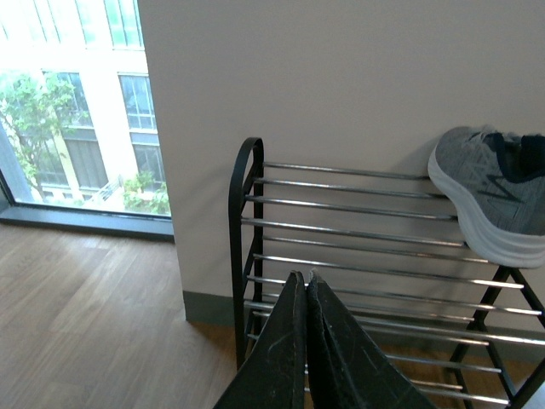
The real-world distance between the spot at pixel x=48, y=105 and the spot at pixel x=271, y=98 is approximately 40 inches.
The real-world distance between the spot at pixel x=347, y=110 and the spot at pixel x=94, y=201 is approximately 47 inches.
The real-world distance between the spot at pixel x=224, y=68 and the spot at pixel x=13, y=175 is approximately 48 inches.
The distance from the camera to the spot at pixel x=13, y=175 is 52 inches.
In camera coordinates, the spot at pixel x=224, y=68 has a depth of 21 inches.
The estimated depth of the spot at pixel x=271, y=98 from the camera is 21 inches.
